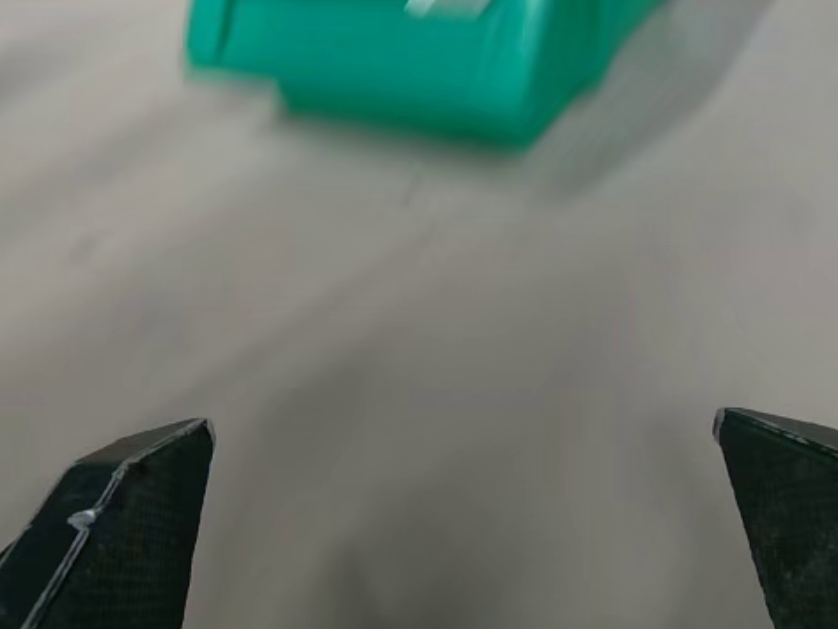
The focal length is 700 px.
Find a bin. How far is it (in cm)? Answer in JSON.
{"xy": [509, 66], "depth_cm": 16.9}
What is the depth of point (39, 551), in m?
0.063
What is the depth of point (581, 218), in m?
0.162
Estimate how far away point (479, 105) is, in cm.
17.7
